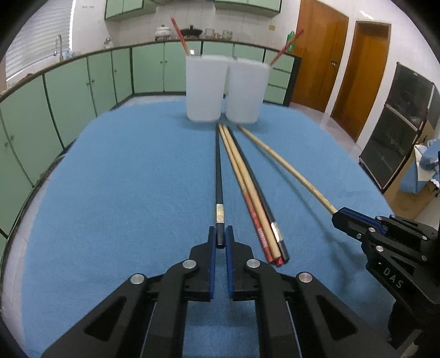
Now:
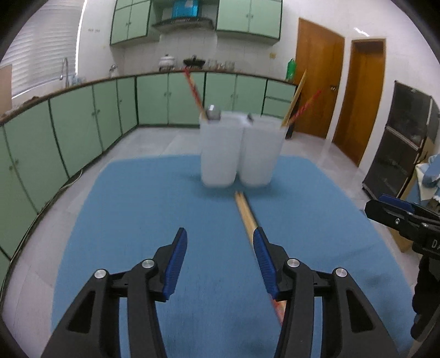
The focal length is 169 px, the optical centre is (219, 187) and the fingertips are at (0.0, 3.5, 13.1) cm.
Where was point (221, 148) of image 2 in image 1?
[205, 83]
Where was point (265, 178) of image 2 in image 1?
[251, 117]
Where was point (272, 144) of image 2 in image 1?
[256, 79]
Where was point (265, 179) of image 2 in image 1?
[251, 118]
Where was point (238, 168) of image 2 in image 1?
[223, 105]
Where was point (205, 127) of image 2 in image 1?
[188, 61]
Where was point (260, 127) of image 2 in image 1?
[243, 61]
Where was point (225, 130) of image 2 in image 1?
[207, 64]
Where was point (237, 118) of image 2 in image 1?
[221, 56]
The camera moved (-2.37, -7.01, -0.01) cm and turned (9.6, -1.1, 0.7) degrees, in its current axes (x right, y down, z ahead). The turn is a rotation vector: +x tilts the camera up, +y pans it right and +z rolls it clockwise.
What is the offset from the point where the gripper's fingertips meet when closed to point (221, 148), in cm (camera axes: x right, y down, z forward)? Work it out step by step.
Match in image 1: (205, 83)
Lens distortion: too large to triangulate
Depth by eye ≈ 26.6 cm
Right of the camera = (x - centre x) · depth / focal length = (221 - 219) · 26.6 / 169 = 0.3 cm
Down from the camera = (y - centre y) · depth / focal length = (148 - 187) · 26.6 / 169 = -6.1 cm
From the fingertips = (right, down, depth) - fingertips = (0.3, -6.1, 26.6) - (0.0, 3.5, 13.1) = (0.3, -9.6, 13.5) cm
Would the fingertips close on that exact spot? no
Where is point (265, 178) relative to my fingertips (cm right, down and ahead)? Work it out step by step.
Match in image 1: (251, 117)
Lens distortion: too large to triangulate
Depth by eye ≈ 32.0 cm
Right of the camera ≈ 8.9 cm
Down from the camera ≈ -1.7 cm
From the fingertips = (right, down, depth) - fingertips = (8.9, -1.7, 32.0) - (0.0, 3.5, 13.1) = (8.9, -5.2, 18.9) cm
Would the fingertips close on that exact spot? no
